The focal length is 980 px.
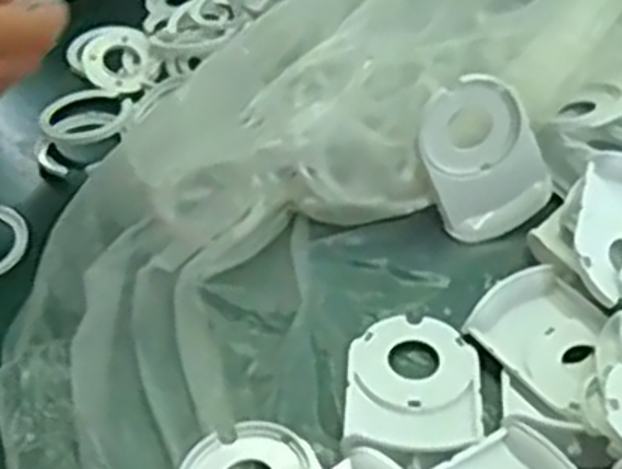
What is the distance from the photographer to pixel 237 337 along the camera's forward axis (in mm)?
452

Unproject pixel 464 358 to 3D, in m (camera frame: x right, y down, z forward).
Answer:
(0.069, 0.056, 0.439)

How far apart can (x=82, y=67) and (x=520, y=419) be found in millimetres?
339

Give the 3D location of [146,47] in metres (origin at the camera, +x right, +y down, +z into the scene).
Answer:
(-0.098, -0.112, 0.597)

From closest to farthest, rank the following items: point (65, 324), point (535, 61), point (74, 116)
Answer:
point (65, 324), point (535, 61), point (74, 116)

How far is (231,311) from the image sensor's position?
45.7 cm

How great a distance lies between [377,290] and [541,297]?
0.078 meters

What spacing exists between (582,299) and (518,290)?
3.4 cm

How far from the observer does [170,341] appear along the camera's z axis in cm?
44.6

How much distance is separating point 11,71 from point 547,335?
10.97 inches

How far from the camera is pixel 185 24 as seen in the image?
0.607 m

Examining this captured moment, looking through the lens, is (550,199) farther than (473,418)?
Yes

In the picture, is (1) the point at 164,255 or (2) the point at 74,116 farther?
(2) the point at 74,116

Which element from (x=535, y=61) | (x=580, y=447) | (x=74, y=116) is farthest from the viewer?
(x=74, y=116)

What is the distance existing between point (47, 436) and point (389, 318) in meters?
0.158

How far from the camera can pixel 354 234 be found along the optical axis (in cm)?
49.6

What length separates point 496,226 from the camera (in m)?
0.497

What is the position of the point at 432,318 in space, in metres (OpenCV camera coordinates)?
(0.057, 0.039, 0.457)

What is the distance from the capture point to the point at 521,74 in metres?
0.493

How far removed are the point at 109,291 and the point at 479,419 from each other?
17.3 cm

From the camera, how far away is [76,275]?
443 millimetres

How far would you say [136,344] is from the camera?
17.31 inches
